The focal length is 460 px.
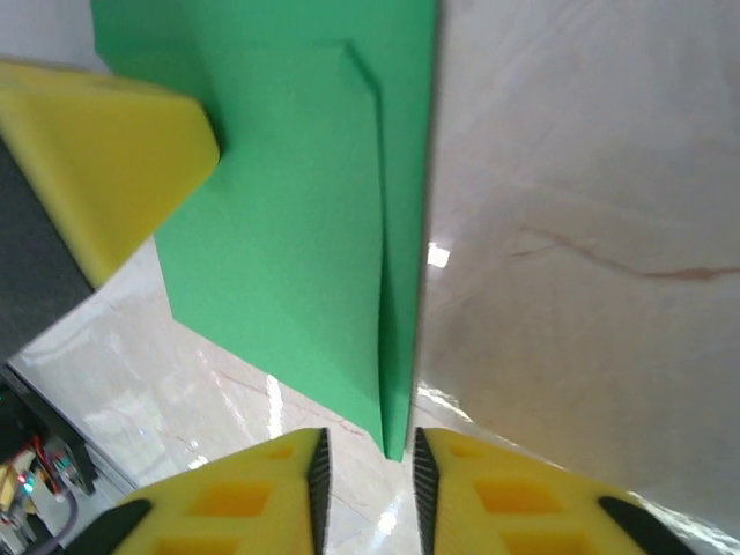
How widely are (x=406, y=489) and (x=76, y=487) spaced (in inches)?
16.39

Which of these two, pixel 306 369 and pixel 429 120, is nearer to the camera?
pixel 429 120

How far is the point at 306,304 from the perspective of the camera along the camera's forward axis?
11.0 cm

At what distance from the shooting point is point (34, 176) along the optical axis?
0.231ft

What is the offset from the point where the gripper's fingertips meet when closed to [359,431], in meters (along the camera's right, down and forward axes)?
(-0.003, 0.005, 0.028)

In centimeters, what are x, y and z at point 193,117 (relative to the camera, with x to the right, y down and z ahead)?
(-3.6, -3.4, 9.4)

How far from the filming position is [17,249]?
7.4cm

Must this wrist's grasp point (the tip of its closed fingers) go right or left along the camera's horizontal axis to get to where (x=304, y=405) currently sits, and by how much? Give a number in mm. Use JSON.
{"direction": "left", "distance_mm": 19}

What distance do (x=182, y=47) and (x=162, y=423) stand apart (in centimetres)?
17.4

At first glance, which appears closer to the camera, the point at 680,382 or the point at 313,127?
the point at 680,382

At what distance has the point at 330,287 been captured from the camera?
10.3 centimetres

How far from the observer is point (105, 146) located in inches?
3.10

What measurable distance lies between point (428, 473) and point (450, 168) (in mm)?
55

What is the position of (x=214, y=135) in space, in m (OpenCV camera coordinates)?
(-0.035, -0.033, 0.104)

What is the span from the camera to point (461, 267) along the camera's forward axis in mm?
80

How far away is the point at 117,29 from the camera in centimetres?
10.9

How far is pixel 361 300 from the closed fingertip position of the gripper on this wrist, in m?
0.031

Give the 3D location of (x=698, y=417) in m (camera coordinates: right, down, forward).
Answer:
(0.050, 0.021, 0.067)

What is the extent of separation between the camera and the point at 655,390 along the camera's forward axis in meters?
0.069

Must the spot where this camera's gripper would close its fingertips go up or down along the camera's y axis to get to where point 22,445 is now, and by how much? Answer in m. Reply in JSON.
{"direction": "down", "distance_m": 0.102}

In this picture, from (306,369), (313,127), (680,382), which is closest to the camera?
(680,382)

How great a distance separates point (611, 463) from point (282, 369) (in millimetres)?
84

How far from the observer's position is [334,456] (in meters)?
0.133

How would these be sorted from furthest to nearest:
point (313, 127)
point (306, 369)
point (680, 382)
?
point (306, 369), point (313, 127), point (680, 382)

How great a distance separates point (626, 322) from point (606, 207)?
0.018 m

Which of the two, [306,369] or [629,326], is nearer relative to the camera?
[629,326]
